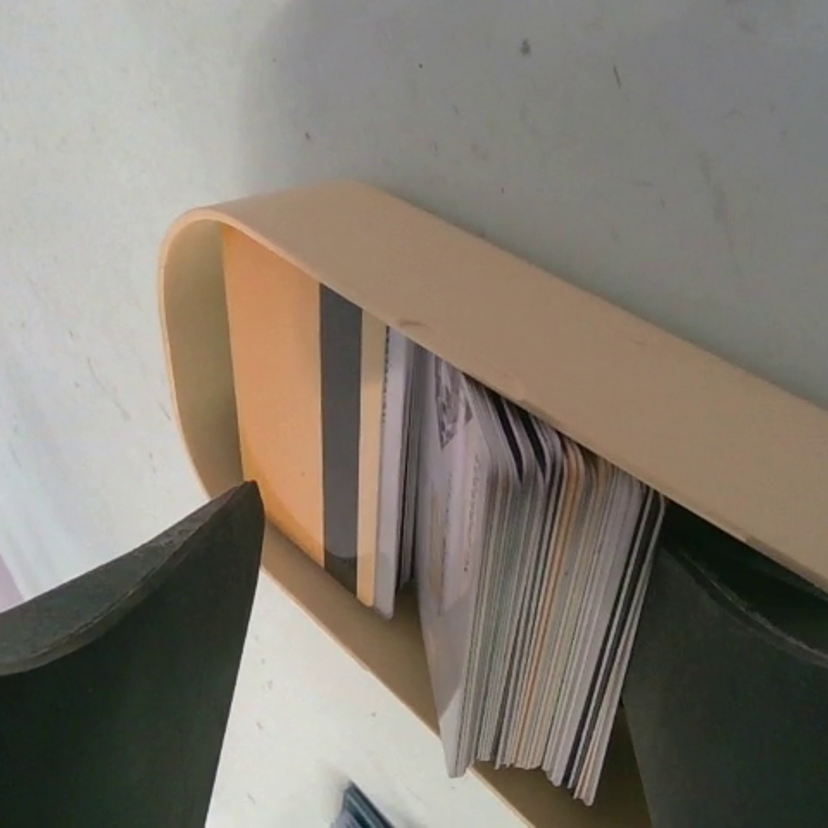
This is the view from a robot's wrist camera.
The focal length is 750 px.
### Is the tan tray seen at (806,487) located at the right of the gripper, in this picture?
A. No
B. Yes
B. Yes

